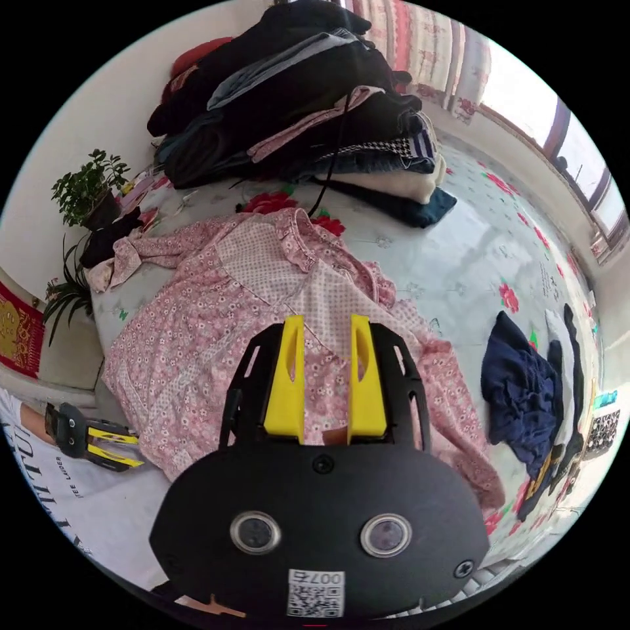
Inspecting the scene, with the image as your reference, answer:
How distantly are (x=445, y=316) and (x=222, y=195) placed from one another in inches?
24.81

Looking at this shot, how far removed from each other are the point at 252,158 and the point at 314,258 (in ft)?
1.173

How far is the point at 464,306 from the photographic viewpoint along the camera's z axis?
0.283 meters

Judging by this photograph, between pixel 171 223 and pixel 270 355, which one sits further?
pixel 171 223

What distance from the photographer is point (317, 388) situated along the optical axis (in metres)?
0.231

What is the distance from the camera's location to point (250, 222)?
32.7cm

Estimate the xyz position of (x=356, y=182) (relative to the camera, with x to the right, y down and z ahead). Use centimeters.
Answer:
(9.4, -31.9, 35.3)

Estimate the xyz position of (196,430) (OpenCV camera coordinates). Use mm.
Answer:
(-177, 164, 211)

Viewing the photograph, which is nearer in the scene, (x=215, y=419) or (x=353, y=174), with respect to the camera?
(x=215, y=419)

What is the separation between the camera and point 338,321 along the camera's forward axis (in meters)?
0.263

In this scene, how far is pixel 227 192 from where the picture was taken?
426 mm

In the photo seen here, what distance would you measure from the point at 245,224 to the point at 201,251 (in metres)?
0.107

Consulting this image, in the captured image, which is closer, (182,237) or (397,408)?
(397,408)

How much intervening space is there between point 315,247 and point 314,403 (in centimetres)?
25.7

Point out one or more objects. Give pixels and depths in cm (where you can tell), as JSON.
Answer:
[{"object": "floral sheet", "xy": [492, 249]}, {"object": "potted plant", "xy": [88, 187]}, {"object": "shirt", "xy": [216, 328], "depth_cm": 27.4}, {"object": "navy garment", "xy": [518, 387]}]

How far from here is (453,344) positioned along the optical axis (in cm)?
26.1

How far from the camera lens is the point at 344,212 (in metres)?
0.370

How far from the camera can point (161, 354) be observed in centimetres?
25.9
